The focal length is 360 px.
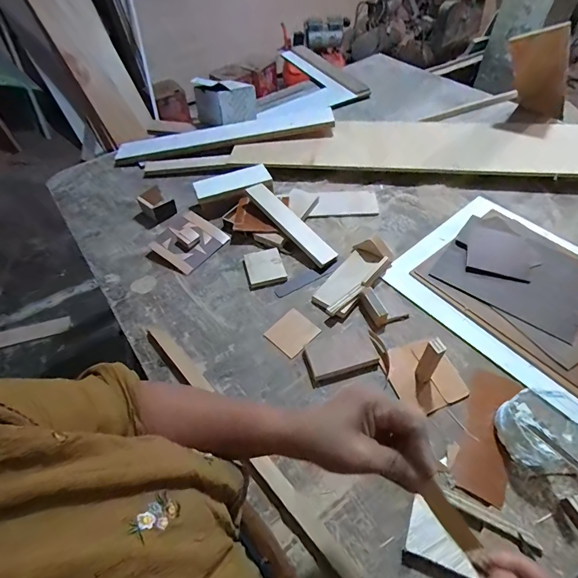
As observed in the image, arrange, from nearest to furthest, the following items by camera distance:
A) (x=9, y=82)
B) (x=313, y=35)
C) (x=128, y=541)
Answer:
(x=128, y=541), (x=9, y=82), (x=313, y=35)

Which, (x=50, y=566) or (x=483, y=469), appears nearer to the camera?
(x=50, y=566)

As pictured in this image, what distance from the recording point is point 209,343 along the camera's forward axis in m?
0.59

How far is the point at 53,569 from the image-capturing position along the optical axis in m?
0.17

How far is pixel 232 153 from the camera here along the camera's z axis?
0.89m

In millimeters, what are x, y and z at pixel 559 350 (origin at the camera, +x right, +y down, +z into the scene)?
(415, 94, 546)

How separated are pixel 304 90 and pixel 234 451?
3.849 ft

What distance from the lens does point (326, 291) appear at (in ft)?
2.09

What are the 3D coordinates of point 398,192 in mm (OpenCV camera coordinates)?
(251, -219, 812)

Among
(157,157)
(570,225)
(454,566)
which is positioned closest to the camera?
(454,566)

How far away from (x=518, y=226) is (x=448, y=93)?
0.74 m

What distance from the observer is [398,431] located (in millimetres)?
288

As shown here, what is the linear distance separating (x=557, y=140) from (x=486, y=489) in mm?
812

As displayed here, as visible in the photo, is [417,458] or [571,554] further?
[571,554]

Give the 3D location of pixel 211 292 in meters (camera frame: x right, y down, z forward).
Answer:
(-0.146, 0.007, 0.664)

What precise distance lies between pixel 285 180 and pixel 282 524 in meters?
0.69

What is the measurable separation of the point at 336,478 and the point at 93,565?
0.34 m

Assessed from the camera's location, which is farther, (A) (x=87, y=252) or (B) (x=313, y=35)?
(B) (x=313, y=35)

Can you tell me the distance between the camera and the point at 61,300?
1.71m

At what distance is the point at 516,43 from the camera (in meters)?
0.79

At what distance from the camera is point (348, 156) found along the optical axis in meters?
0.85

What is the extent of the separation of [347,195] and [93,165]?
0.67 meters

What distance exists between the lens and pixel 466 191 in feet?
2.59
